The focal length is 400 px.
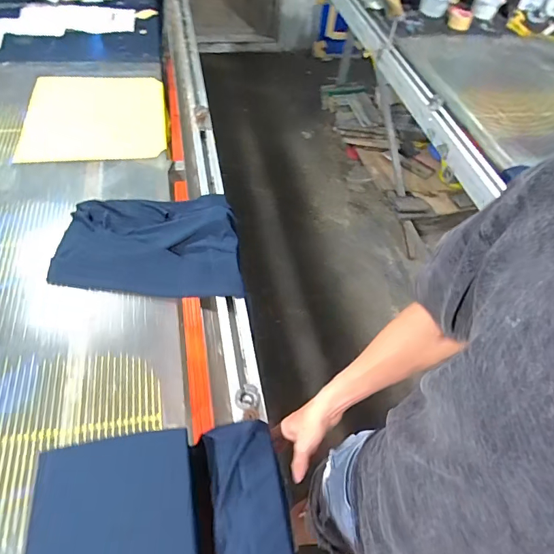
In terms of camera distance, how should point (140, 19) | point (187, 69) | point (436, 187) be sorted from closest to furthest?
point (187, 69), point (140, 19), point (436, 187)

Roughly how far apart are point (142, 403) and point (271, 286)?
1.25 m

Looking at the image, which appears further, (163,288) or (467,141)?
(467,141)

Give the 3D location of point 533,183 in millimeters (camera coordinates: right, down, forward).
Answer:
(180, -66, 284)

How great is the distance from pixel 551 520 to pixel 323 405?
1.278 feet

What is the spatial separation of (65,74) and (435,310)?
1.25m

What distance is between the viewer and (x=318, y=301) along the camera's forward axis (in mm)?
1870

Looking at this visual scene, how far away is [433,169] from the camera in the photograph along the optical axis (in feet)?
7.99

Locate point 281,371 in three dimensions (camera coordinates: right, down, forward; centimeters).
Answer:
(1.8, 38.6, 163.5)

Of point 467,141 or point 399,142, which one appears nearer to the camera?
point 467,141

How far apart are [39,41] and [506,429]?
1610 millimetres

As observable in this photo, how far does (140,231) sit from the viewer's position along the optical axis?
2.738 ft

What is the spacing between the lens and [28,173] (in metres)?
0.92

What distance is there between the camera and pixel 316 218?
2252mm

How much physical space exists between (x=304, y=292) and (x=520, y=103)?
1120 mm

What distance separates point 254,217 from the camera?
2.10m

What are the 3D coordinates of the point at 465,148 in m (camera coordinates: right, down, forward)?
(0.570, -0.391, 1.227)

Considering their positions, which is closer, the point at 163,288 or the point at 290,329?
the point at 163,288

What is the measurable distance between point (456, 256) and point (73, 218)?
75.4 cm

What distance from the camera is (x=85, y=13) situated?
1.40m

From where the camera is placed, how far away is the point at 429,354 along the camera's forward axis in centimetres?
53.2

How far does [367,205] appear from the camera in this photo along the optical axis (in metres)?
2.35

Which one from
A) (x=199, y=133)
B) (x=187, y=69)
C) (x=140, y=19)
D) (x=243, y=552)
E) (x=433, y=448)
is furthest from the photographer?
(x=140, y=19)
